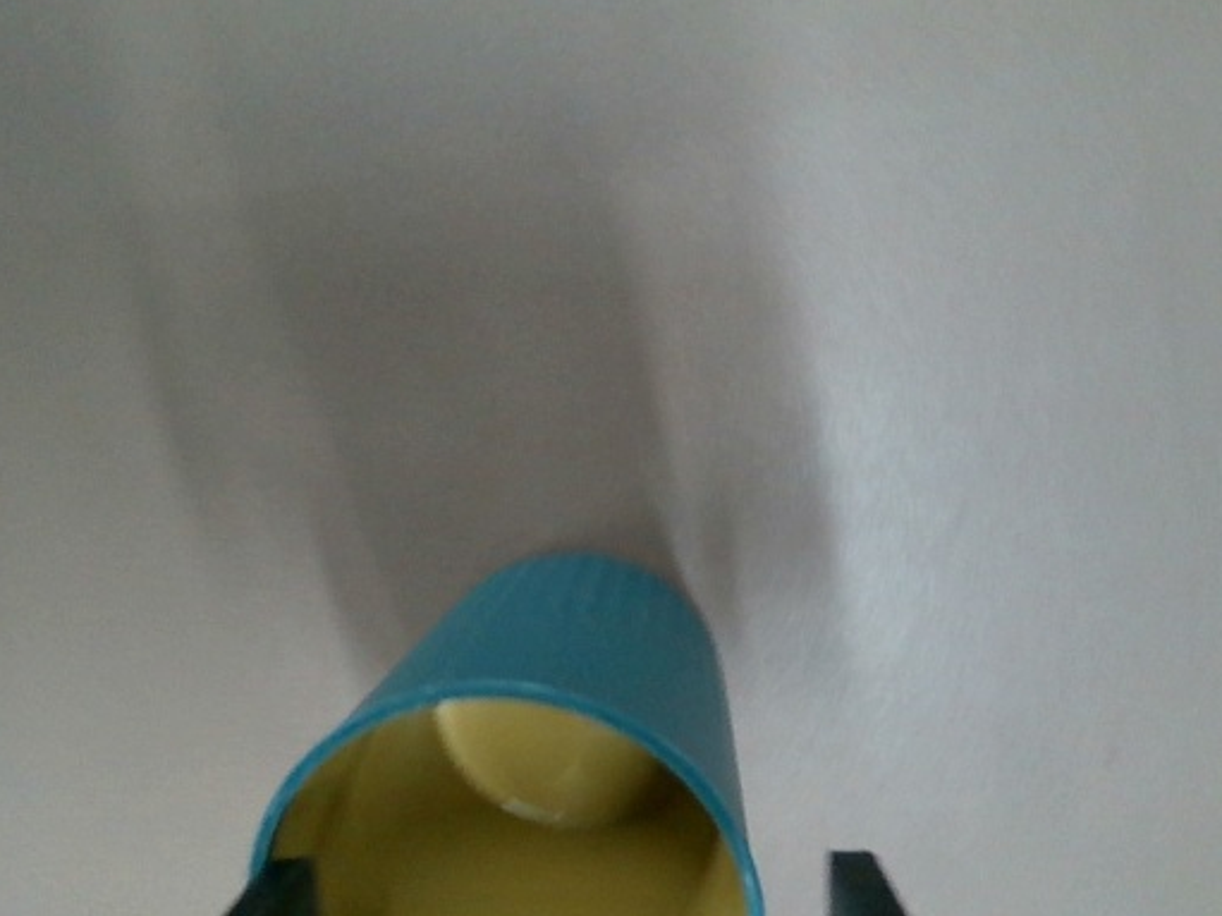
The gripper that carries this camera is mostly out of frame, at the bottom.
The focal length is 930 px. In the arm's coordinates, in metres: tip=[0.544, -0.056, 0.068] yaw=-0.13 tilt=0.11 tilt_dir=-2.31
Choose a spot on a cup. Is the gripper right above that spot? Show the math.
Cup: pixel (520, 823)
Spot straight below the gripper: (603, 738)
Gap right in the image ≈ -0.019 m
Gap up in the image ≈ -0.019 m
Image right, in the arm's axes = (cos(yaw), sin(yaw)) = (cos(-0.13), sin(-0.13)) = (0.992, -0.130)
Image up, in the arm's axes = (-sin(yaw), cos(yaw)) = (0.130, 0.992)
Move = gap right * image right + gap up * image up = -0.019 * (0.992, -0.130) + (-0.019) * (0.130, 0.992) = (-0.021, -0.016) m
Target = tip + move = (0.544, -0.056) + (-0.021, -0.016) = (0.523, -0.072) m
Distance to move = sqrt((-0.021)^2 + (-0.016)^2) = 0.026 m
Lined up (within 0.02 m)? 0.026 >= 0.02, so no
